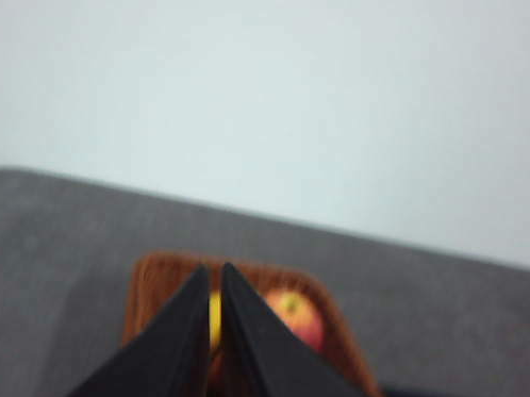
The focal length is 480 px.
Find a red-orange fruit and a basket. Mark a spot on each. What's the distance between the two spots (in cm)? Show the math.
Red-orange fruit: pixel (298, 319), depth ≈ 40.2 cm
Basket: pixel (155, 295), depth ≈ 45.2 cm
Offset across the image ≈ 12.5 cm
Depth offset = 45.2 - 40.2 = 5.0 cm
Total distance = √(offset across the image² + depth offset²) = √(12.5² + 5.0²) = 13.5 cm
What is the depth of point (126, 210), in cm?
71.0
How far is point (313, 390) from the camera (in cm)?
7.1
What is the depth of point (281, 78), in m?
0.72
